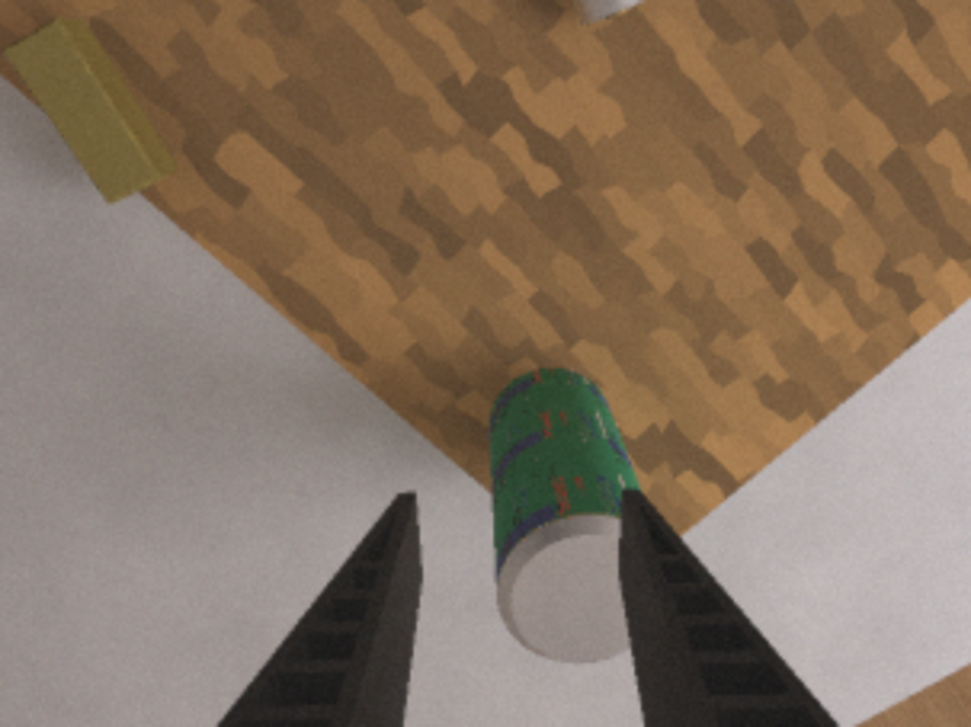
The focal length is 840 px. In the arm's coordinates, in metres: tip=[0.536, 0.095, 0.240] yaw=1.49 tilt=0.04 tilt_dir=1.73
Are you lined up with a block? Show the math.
Block: pixel (91, 107)
Going straight down, the gripper lands at: (492, 259)
Gap right in the image: about -0.133 m
Gap up in the image: about 0.059 m
Image right, in the arm's axes = (cos(yaw), sin(yaw)) = (cos(1.49), sin(1.49)) = (0.081, 0.997)
Image up, in the arm's axes = (-sin(yaw), cos(yaw)) = (-0.997, 0.081)
Move = gap right * image right + gap up * image up = -0.133 * (0.081, 0.997) + 0.059 * (-0.997, 0.081) = (-0.070, -0.128) m
Target = tip + move = (0.536, 0.095) + (-0.070, -0.128) = (0.466, -0.033) m
Length of the move = sqrt((-0.070)^2 + (-0.128)^2) = 0.146 m
Lined up (within 0.02 m)? 0.146 >= 0.02, so no
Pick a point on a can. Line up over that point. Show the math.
Can: pixel (559, 517)
Going straight down, the gripper lands at: (492, 259)
Gap right in the image: about 0.015 m
Gap up in the image: about -0.046 m
Image right, in the arm's axes = (cos(yaw), sin(yaw)) = (cos(1.49), sin(1.49)) = (0.081, 0.997)
Image up, in the arm's axes = (-sin(yaw), cos(yaw)) = (-0.997, 0.081)
Move = gap right * image right + gap up * image up = 0.015 * (0.081, 0.997) + (-0.046) * (-0.997, 0.081) = (0.047, 0.011) m
Target = tip + move = (0.536, 0.095) + (0.047, 0.011) = (0.583, 0.106) m
Length of the move = sqrt(0.047^2 + 0.011^2) = 0.048 m
Lined up already (within 0.02 m)? 0.048 >= 0.02, so no
